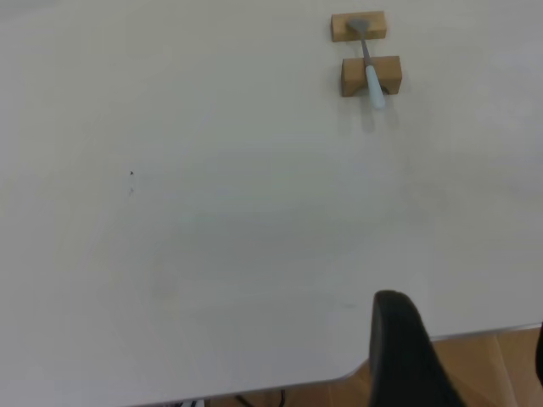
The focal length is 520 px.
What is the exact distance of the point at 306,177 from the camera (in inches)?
21.45

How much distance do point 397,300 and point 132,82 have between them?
55.6cm

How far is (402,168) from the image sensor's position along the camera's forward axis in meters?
0.54

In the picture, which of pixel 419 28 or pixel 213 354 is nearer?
pixel 213 354

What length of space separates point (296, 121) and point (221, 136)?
3.36 inches

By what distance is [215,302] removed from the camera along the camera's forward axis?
49.2cm

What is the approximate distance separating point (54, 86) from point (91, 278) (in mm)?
250

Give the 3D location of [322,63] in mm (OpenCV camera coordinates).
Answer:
(53, -172, 610)

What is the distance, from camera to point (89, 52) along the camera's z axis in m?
0.64

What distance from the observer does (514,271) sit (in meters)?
0.49

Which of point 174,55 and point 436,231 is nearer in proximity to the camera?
point 436,231

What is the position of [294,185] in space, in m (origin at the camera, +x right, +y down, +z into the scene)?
(0.018, -0.026, 0.542)

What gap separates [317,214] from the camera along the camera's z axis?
0.53 metres

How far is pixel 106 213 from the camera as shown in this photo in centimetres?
53.9

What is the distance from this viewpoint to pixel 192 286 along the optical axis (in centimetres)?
50.0

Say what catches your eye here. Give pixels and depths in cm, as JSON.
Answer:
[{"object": "spoon", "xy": [367, 63], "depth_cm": 57.5}]

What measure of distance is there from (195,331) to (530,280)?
1.027 feet
